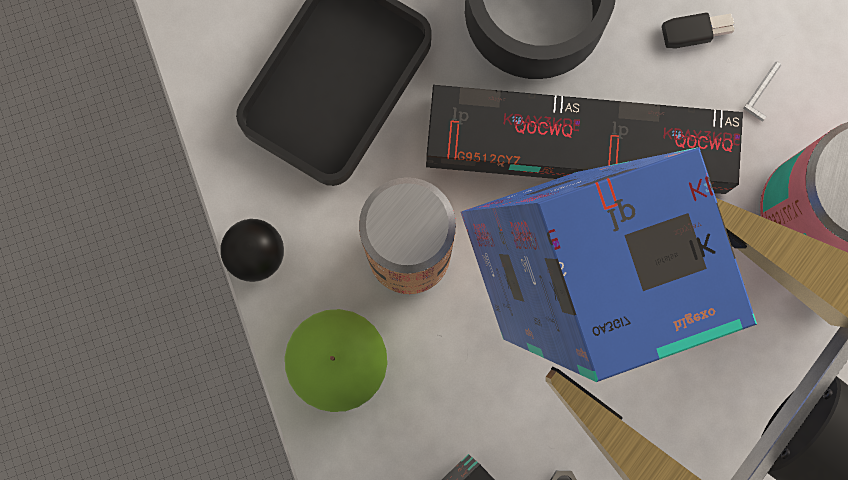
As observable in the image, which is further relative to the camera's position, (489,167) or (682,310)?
(489,167)

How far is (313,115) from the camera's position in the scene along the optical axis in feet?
2.789

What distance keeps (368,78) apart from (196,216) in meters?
0.914

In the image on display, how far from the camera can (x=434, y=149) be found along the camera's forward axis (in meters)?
0.813

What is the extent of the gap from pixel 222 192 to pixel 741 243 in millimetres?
370

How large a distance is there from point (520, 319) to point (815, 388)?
0.462 feet

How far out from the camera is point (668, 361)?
833 millimetres

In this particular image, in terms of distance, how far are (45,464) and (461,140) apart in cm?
106.8

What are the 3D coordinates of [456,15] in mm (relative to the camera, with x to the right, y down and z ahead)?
(22, -149, 862)

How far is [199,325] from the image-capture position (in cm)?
170.6

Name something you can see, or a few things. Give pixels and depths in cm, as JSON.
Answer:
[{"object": "box", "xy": [572, 134], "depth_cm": 81.4}, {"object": "can", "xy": [407, 234], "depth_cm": 70.8}]

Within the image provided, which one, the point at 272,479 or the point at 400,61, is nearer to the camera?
the point at 400,61

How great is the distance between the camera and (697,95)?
85.6cm

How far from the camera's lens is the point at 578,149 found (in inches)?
32.01

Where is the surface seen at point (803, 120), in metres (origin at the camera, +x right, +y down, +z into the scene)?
(0.249, -0.078, 0.854)

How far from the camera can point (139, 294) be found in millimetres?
1711

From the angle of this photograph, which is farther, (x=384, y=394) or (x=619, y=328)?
(x=384, y=394)

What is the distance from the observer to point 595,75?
2.812 ft
